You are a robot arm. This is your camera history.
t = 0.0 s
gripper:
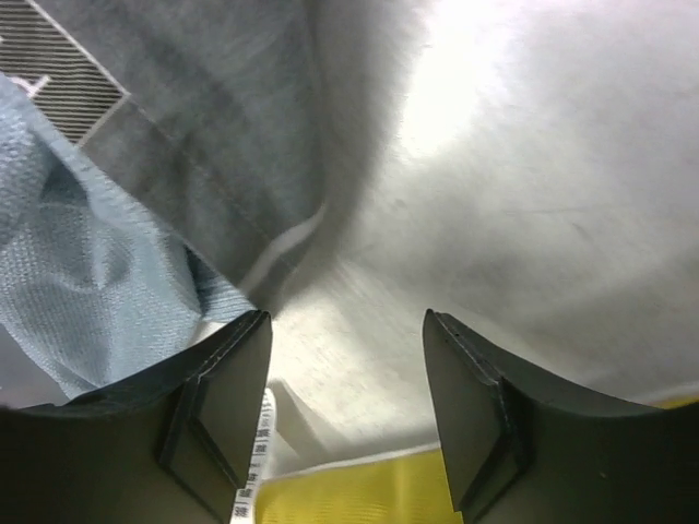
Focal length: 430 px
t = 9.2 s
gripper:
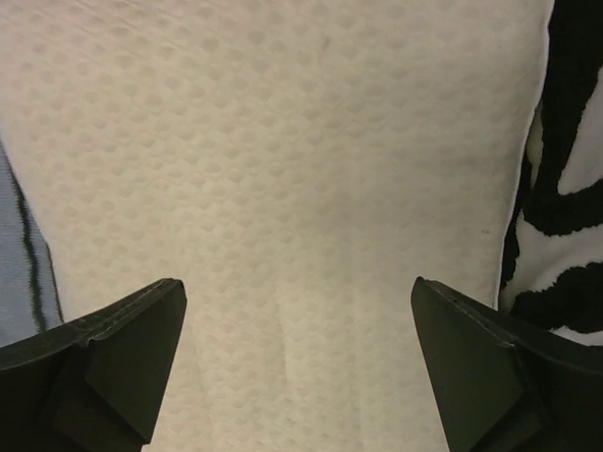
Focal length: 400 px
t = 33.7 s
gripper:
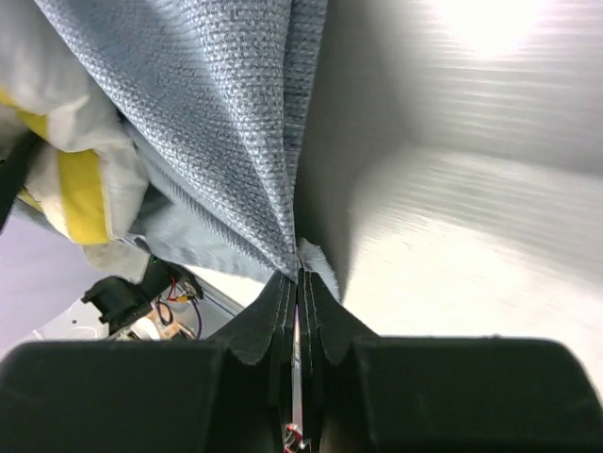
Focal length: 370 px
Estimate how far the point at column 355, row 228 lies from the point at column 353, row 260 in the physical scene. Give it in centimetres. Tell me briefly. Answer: Roughly 3.2 centimeters.
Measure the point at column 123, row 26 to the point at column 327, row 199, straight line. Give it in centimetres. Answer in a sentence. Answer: My estimate is 13.7 centimeters.
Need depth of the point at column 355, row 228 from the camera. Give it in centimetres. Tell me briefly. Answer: Looks like 23.0 centimeters.
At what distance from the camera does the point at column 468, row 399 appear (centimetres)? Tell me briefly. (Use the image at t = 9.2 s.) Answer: Maybe 10.3 centimeters.
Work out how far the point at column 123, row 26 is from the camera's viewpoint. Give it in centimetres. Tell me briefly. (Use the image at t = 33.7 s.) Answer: 14.9 centimeters.
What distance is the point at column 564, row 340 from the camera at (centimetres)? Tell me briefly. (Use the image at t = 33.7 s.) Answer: Approximately 17.5 centimeters.
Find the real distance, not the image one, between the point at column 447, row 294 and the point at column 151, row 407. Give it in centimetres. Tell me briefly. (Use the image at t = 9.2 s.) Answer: About 9.6 centimeters.
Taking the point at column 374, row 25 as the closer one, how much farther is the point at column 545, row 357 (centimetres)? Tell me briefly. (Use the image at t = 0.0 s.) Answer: Looks like 2.1 centimeters.
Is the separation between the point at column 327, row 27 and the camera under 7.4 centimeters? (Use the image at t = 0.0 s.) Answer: No
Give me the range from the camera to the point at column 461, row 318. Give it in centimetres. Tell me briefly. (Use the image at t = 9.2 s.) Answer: About 10.6 centimeters from the camera.
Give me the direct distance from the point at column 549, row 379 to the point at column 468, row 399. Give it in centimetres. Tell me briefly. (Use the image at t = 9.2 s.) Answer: approx 3.8 centimeters
